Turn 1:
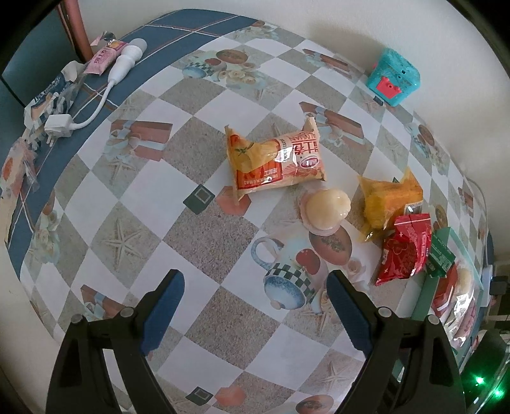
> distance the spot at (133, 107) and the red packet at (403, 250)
Measured in 3D, the distance from the spot at (133, 107) to the red packet at (403, 250) is 36.2 cm.
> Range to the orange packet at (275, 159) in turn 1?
The orange packet at (275, 159) in turn 1 has a depth from the camera of 15.3 cm.
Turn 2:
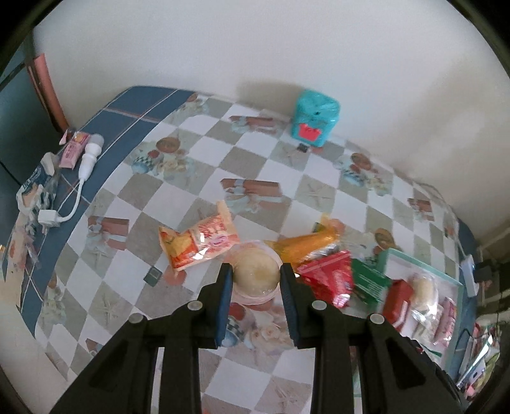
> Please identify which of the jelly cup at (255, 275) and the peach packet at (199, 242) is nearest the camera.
In the comparison between the jelly cup at (255, 275) and the peach packet at (199, 242), the closer to the camera is the jelly cup.
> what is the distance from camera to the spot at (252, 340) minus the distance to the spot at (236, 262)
The offset in depth of the spot at (252, 340) relative to the spot at (236, 262) is 8.2 cm.
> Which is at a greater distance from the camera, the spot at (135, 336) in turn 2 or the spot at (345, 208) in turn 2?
When the spot at (135, 336) in turn 2 and the spot at (345, 208) in turn 2 are compared by camera distance, the farther is the spot at (345, 208) in turn 2.
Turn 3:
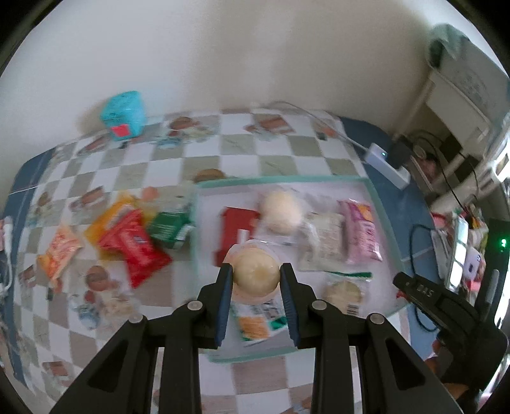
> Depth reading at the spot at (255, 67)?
The spot at (255, 67) has a depth from the camera of 31.8 cm.
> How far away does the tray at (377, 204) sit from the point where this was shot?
The z-distance from the camera to the tray at (377, 204) is 28.7 cm.
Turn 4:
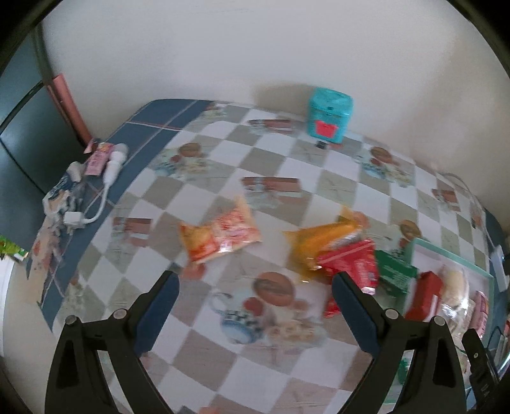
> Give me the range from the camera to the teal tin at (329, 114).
The teal tin at (329, 114) lies at roughly 29.1 cm from the camera.
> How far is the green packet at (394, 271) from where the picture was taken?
The distance from the camera to the green packet at (394, 271) comes out to 18.2 cm.
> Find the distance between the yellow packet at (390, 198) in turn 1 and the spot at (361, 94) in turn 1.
Measured in 3D, the distance from the yellow packet at (390, 198) in turn 1 to the spot at (361, 94) in turn 1 is 21.6 cm.
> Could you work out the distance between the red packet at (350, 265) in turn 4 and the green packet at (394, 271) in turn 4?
The distance of the red packet at (350, 265) in turn 4 from the green packet at (394, 271) in turn 4 is about 6.4 cm.
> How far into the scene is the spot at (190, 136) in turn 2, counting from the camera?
The spot at (190, 136) in turn 2 appears at a camera distance of 34.1 cm.
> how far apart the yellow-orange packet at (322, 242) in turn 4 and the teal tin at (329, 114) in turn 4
The teal tin at (329, 114) in turn 4 lies at a distance from the yellow-orange packet at (322, 242) in turn 4 of about 23.3 cm.
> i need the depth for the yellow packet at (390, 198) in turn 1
Measured from the camera, the yellow packet at (390, 198) in turn 1 is 15.3 cm away.
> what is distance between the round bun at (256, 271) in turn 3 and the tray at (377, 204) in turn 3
As the crow flies, the round bun at (256, 271) in turn 3 to the tray at (377, 204) in turn 3 is 27.9 cm.
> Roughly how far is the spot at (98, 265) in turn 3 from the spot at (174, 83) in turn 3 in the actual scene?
The distance from the spot at (98, 265) in turn 3 to the spot at (174, 83) in turn 3 is 37.7 cm.
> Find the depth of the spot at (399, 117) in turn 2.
The distance from the camera to the spot at (399, 117) in turn 2 is 27.6 cm.
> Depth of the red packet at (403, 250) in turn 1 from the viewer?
The red packet at (403, 250) in turn 1 has a depth from the camera of 16.3 cm.
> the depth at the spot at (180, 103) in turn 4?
Along the camera's viewing axis, the spot at (180, 103) in turn 4 is 47.6 cm out.
